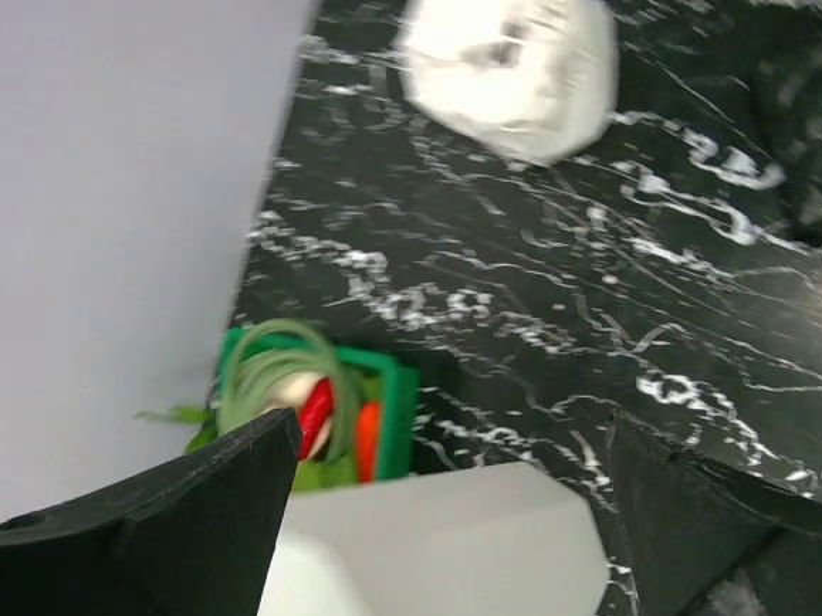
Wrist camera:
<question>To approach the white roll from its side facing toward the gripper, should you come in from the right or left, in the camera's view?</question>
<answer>Left</answer>
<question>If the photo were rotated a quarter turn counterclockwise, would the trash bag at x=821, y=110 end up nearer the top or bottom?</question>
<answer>Top</answer>
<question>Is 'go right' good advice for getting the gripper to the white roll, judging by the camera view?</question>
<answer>Yes</answer>
